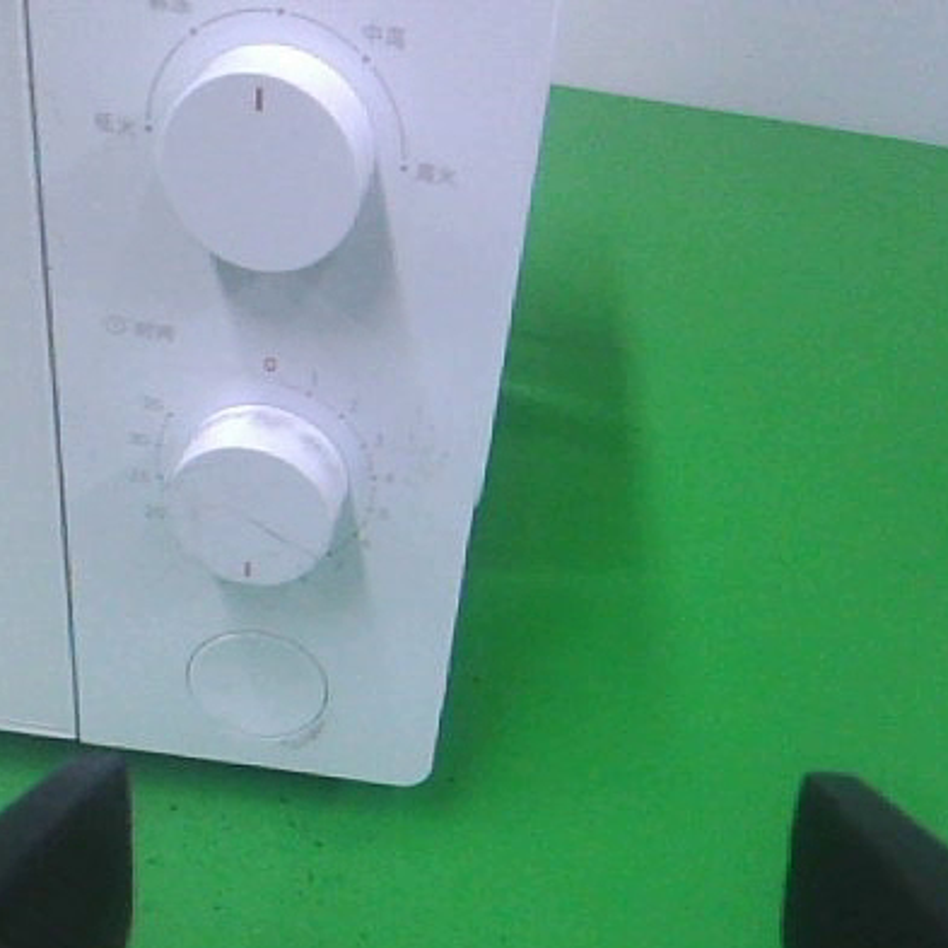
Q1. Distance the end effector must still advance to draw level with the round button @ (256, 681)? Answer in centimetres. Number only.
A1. 16.8

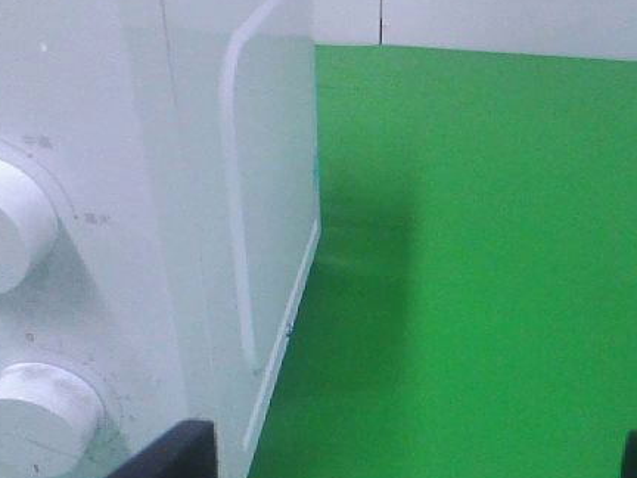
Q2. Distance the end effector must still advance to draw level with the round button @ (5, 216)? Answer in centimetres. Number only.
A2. 9.5

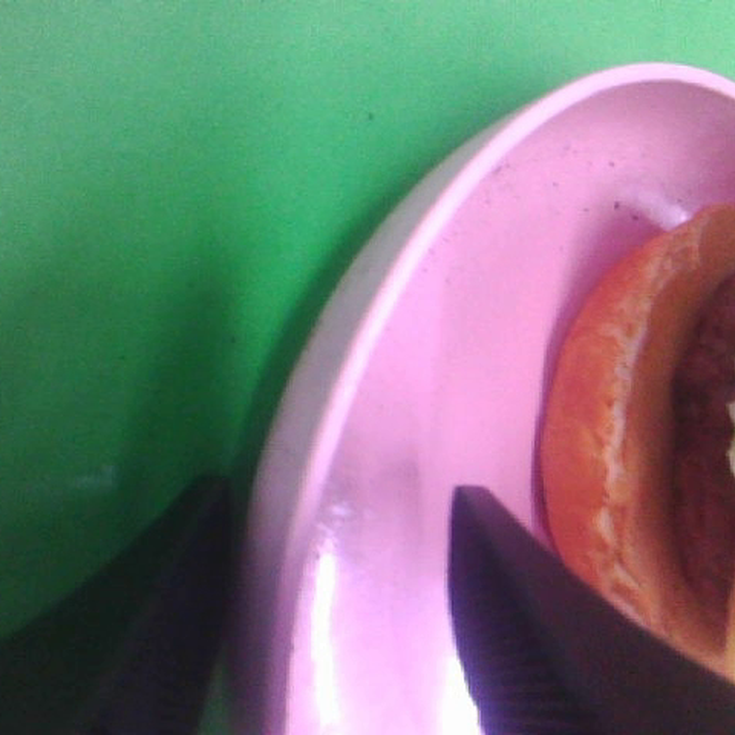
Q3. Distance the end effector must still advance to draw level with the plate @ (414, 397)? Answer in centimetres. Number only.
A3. 2.0

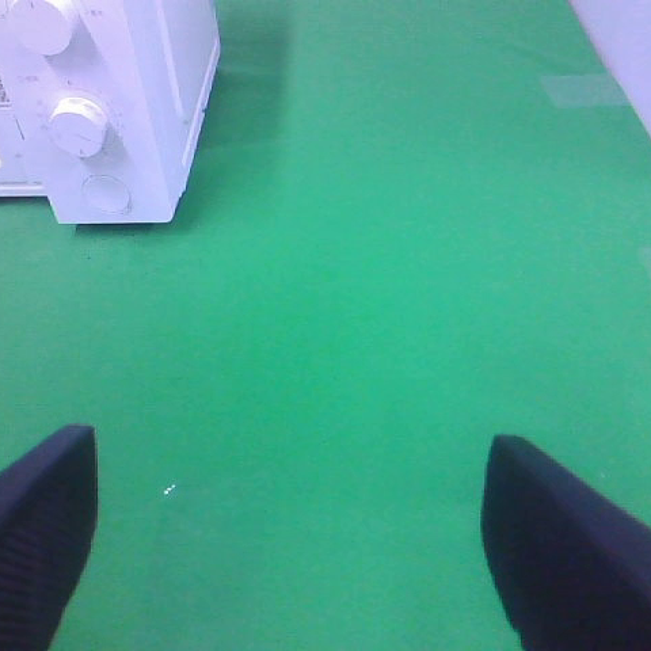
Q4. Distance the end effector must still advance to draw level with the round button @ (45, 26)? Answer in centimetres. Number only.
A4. 33.8

